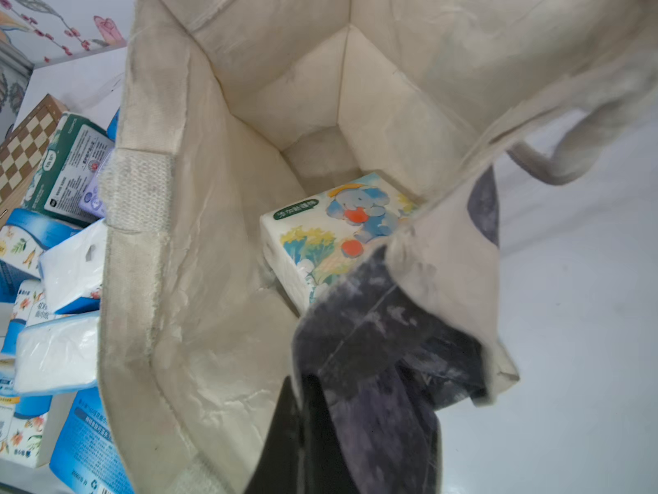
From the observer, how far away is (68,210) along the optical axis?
0.342m

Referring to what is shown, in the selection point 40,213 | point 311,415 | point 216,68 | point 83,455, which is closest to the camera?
point 311,415

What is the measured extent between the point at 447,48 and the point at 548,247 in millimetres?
249

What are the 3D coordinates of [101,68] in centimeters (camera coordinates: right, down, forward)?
(-45.6, -33.3, 49.3)

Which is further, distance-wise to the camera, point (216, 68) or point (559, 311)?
point (559, 311)

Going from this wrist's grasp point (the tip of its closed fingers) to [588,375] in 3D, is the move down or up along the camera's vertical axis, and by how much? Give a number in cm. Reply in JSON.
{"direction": "down", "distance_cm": 6.2}

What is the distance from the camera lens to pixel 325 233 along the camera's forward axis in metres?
0.223

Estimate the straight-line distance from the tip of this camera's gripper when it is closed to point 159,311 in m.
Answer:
0.108

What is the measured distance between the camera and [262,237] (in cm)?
23.8

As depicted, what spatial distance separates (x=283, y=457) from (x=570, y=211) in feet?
1.218

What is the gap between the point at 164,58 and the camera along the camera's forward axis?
13.3cm

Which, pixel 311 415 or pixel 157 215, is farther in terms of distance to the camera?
pixel 157 215

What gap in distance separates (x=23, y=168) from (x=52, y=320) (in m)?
0.390

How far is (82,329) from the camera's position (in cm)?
21.9

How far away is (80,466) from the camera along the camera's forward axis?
0.262 metres

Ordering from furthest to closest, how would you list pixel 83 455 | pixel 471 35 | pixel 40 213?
pixel 40 213
pixel 83 455
pixel 471 35

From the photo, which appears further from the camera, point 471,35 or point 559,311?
point 559,311

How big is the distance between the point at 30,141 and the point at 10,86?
27.8cm

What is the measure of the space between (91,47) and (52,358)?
65.0cm

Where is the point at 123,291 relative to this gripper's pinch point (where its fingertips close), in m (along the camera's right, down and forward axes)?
(-0.106, -0.024, 0.048)

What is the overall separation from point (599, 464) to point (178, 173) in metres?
0.399

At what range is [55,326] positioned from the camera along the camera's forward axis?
0.743 ft

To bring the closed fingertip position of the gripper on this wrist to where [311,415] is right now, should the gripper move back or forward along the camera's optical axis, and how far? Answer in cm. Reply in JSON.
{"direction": "back", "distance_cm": 2.2}

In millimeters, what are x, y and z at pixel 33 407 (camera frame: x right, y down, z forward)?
(-338, 172, 285)

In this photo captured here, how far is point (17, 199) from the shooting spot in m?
0.428

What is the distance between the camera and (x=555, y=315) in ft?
0.978

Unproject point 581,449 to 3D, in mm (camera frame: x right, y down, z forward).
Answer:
(218, 165, 274)
